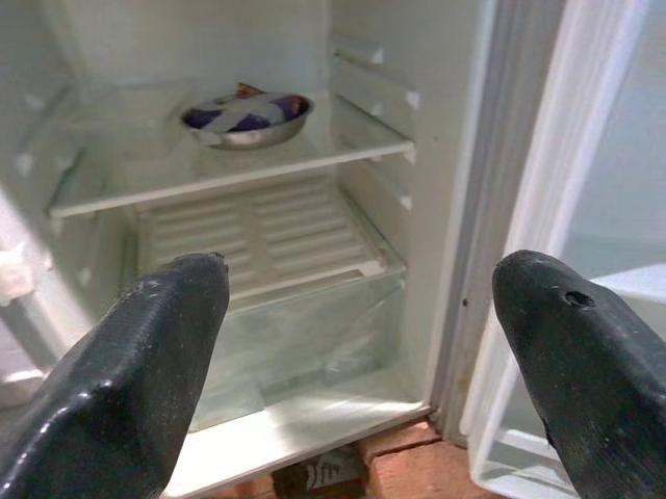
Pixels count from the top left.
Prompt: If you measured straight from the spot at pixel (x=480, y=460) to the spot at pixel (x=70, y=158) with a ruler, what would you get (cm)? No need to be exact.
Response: 59cm

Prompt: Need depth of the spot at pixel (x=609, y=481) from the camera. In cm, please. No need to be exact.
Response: 6cm

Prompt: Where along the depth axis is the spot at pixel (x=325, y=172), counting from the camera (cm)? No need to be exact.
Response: 75cm

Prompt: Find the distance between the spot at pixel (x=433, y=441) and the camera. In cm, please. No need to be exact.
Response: 65cm

